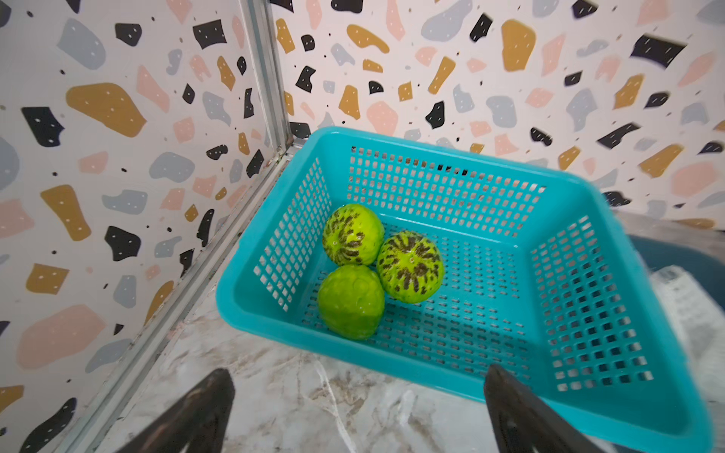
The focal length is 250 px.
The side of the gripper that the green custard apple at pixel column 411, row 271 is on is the right.
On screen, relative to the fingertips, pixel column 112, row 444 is lower.
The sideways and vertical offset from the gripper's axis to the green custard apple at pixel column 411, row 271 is 5.4 centimeters right and 5.9 centimeters down.
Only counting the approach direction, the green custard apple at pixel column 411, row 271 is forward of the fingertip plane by 15.4 centimeters.
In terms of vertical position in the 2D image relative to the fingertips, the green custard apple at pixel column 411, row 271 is further up.
